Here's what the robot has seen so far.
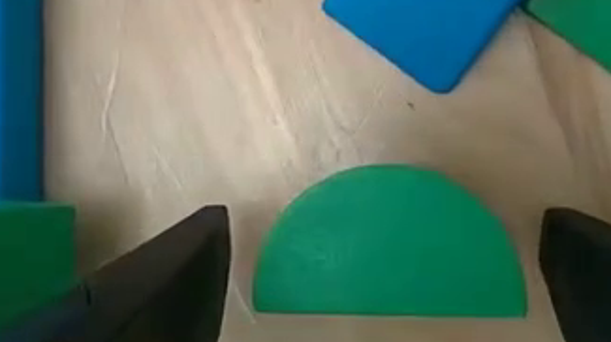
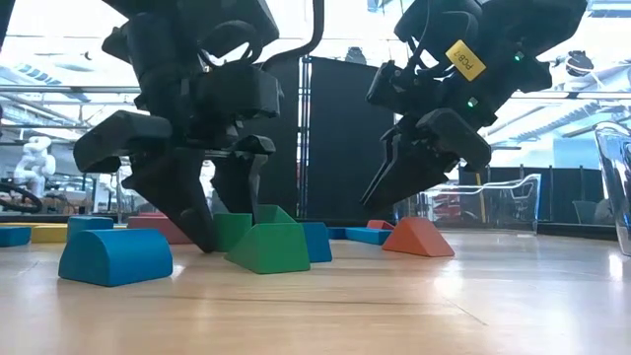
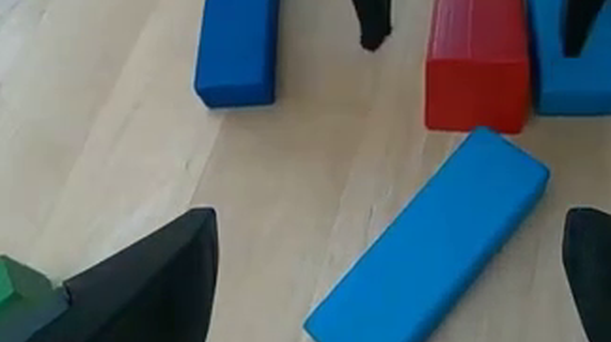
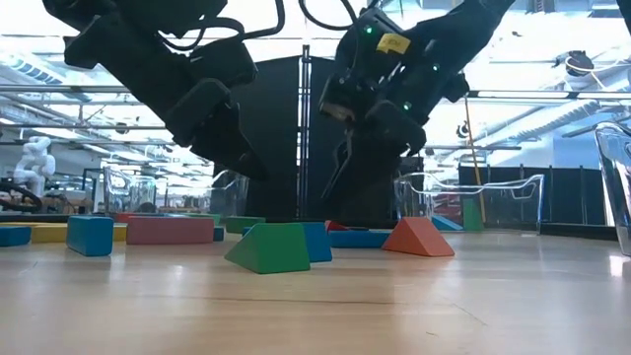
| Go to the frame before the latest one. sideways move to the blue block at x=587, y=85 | right: 6.5 centimeters |
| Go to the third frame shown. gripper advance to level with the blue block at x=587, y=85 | 7.6 centimeters |
